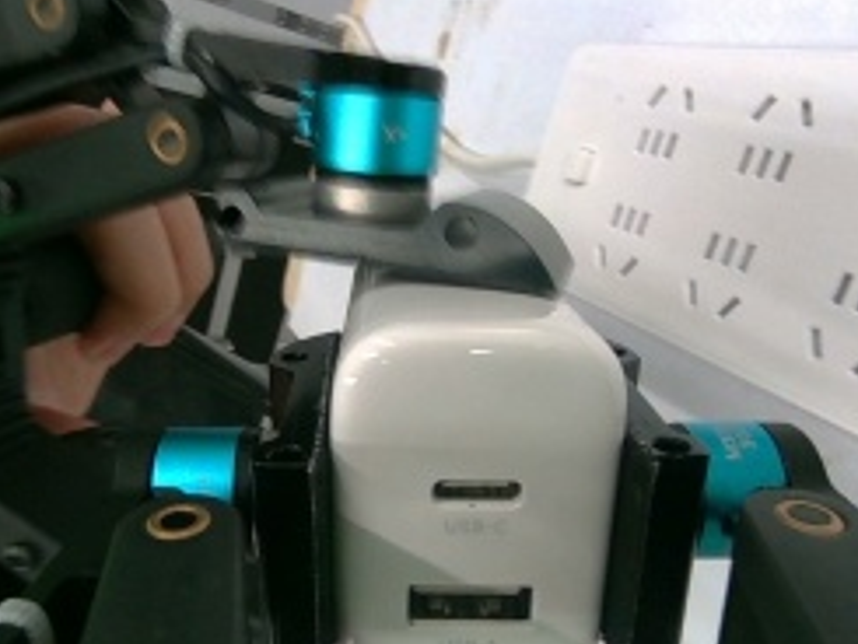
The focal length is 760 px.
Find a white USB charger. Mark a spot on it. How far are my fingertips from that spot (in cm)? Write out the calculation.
Where the fingertips would meet: pixel (426, 393), depth ≈ 11.2 cm
White USB charger: pixel (474, 404), depth ≈ 7.3 cm
Forward = object depth − fingertip depth = 7.3 − 11.2 = -3.9 cm
Right of the fingertips ≈ 0.1 cm
Down from the fingertips ≈ -0.1 cm
Total distance = √(forward² + right² + down²) = √((-3.9)² + 0.1² + (-0.1)²) = 3.9 cm
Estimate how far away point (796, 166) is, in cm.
19.7
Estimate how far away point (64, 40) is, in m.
0.092
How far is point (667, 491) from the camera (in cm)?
7.4
